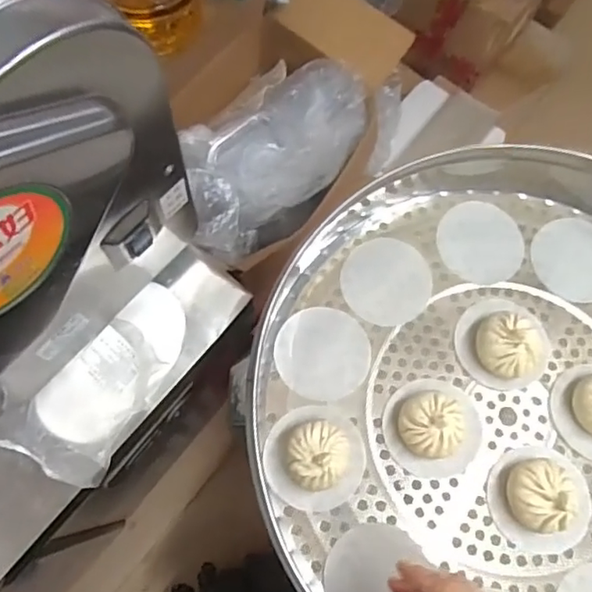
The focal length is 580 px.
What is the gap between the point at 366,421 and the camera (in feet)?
1.855

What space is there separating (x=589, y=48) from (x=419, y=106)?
0.918 m

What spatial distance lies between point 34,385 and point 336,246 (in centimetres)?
32.7

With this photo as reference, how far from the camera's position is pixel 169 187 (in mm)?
469

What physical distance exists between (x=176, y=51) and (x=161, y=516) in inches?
36.20

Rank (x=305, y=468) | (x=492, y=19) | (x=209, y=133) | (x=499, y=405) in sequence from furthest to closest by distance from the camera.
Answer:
(x=492, y=19) > (x=209, y=133) > (x=499, y=405) > (x=305, y=468)

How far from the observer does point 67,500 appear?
0.536 metres

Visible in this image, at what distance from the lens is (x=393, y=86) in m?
1.223

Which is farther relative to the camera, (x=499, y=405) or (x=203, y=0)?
(x=203, y=0)

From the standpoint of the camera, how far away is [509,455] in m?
0.560

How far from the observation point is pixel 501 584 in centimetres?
52.6

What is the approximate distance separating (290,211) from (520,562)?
0.624 m

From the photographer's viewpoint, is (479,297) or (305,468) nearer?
(305,468)

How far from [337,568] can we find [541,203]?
44.2 cm

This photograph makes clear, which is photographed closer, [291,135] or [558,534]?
[558,534]

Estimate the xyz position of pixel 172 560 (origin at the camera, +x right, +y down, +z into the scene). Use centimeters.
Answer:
(-26.3, 56.1, 122.1)

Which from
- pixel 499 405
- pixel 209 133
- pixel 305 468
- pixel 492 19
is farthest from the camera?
pixel 492 19

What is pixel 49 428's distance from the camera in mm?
543

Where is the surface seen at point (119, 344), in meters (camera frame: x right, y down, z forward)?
(-0.172, 0.048, 0.560)

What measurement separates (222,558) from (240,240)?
0.741 meters

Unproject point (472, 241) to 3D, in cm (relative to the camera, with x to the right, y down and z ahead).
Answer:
(19.5, -6.0, 63.5)

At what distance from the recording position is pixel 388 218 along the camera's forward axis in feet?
2.090

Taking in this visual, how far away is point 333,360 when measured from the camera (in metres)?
0.585
